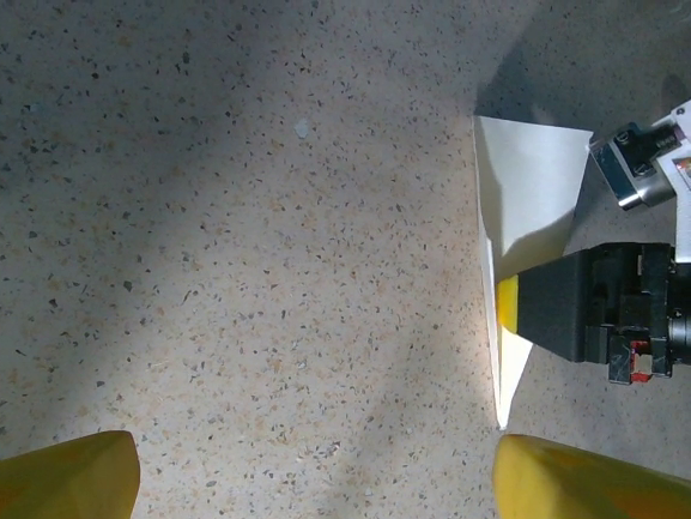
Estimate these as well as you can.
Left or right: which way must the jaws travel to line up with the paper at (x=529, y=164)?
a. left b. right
b
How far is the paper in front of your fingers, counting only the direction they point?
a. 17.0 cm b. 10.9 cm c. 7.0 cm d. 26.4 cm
d
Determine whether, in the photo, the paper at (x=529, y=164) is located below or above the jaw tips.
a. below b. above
b
